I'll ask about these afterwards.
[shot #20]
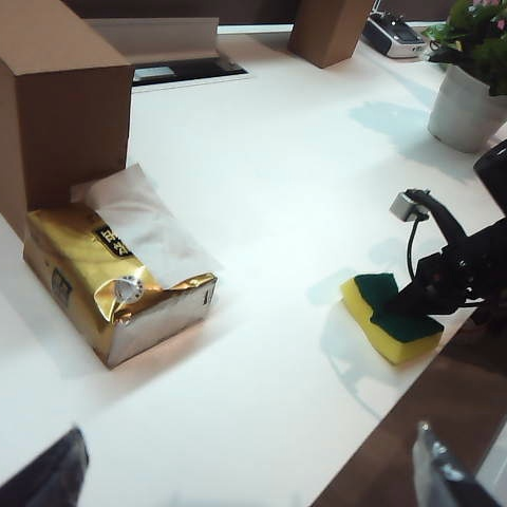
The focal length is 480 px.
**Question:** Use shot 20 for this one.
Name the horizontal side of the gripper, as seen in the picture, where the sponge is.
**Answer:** Right.

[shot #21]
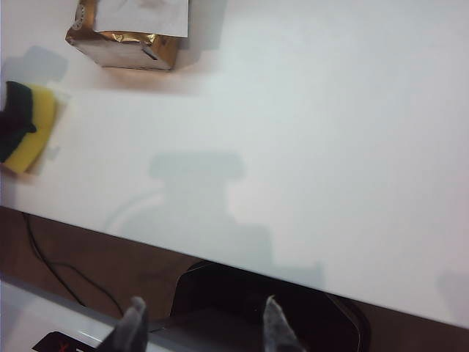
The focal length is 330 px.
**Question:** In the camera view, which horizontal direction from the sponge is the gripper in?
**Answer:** Right.

